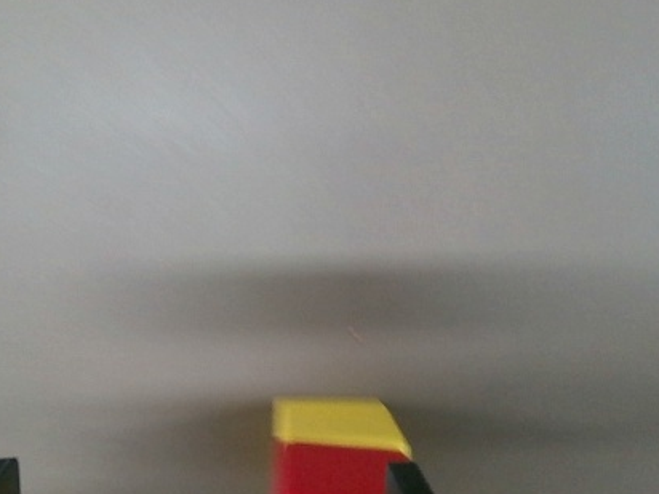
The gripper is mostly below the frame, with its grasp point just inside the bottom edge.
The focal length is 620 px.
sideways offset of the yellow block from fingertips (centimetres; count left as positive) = -6.0
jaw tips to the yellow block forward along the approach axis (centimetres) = 9.7
